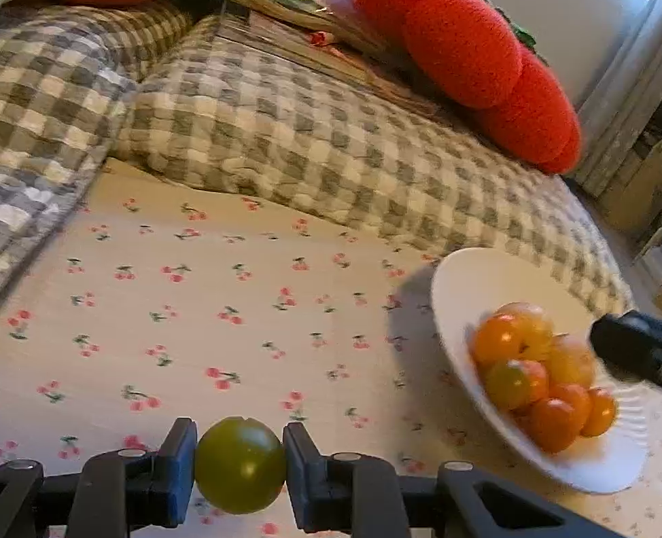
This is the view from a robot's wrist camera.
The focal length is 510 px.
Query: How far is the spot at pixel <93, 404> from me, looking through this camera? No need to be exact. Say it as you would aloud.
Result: twenty-two centimetres
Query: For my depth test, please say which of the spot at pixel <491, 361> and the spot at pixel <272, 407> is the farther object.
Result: the spot at pixel <491, 361>
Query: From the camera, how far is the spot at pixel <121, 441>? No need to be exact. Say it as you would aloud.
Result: twenty-one centimetres
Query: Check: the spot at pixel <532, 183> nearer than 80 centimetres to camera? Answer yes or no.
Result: yes
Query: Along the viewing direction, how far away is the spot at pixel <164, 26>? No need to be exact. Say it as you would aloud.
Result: fifty centimetres
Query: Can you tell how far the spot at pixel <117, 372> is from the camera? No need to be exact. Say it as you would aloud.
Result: twenty-three centimetres
